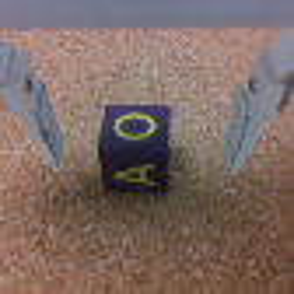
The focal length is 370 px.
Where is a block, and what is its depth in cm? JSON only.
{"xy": [134, 152], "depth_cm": 17.9}
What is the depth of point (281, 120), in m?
0.241
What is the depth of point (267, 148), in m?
0.225
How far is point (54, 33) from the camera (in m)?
0.313
